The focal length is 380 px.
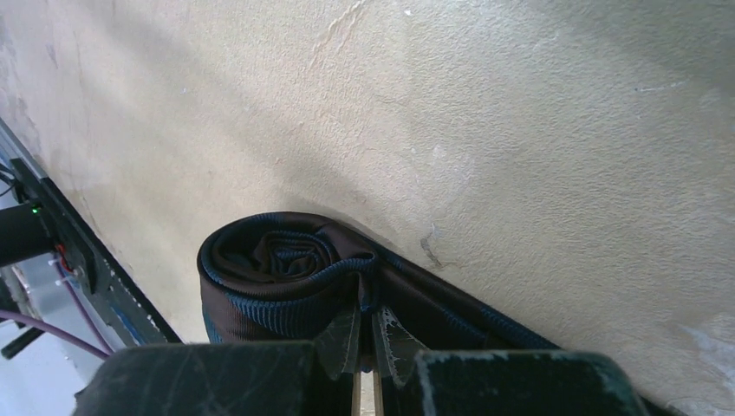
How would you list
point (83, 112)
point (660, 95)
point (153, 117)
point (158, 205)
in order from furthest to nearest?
point (83, 112)
point (158, 205)
point (153, 117)
point (660, 95)

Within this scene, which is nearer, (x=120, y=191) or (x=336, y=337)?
(x=336, y=337)

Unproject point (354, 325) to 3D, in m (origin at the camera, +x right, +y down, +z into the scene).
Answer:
(-0.005, 0.032, 0.108)

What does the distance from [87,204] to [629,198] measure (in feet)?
1.479

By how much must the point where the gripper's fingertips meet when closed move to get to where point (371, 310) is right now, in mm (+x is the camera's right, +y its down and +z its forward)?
(1, -3, -21)

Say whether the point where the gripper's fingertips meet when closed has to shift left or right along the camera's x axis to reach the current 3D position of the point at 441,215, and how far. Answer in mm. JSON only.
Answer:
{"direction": "right", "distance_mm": 25}

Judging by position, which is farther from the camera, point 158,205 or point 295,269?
point 158,205

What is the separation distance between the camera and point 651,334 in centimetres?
9.8

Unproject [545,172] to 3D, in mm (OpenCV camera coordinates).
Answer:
(46, -11, 101)

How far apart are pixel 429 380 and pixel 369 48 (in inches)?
4.39

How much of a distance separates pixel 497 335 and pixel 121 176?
0.979 feet

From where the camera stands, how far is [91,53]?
9.86 inches

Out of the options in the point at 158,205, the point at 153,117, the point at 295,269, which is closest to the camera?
the point at 295,269

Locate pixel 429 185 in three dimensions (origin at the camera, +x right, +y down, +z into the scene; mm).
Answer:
(18, -9, 125)

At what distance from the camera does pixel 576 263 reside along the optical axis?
0.104 m

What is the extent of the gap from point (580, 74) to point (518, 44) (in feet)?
0.055

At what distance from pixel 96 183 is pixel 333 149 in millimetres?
299

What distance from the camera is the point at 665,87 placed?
8.0 cm

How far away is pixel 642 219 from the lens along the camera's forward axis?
0.298 feet

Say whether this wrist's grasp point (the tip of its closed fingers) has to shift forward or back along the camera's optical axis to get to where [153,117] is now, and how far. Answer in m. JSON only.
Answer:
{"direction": "forward", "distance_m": 0.080}

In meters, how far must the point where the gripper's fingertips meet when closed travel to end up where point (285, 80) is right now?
0.094

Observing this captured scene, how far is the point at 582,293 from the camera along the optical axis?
0.106 meters

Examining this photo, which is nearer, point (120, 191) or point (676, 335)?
point (676, 335)

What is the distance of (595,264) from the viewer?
3.98 inches

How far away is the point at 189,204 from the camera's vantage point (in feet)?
0.773

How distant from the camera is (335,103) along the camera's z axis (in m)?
0.137

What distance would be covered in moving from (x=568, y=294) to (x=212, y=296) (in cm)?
11.1
